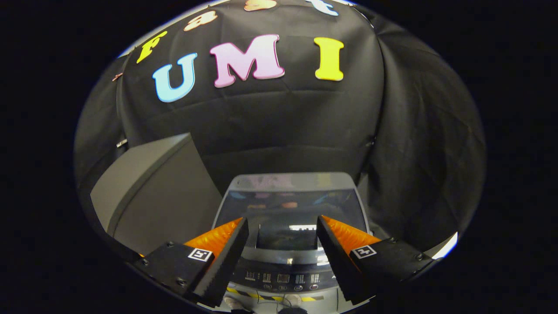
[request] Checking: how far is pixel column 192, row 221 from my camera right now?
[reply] Around 25.7 cm.
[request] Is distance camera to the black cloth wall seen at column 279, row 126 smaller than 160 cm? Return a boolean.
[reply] True
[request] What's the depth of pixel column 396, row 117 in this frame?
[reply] Around 53.8 cm.
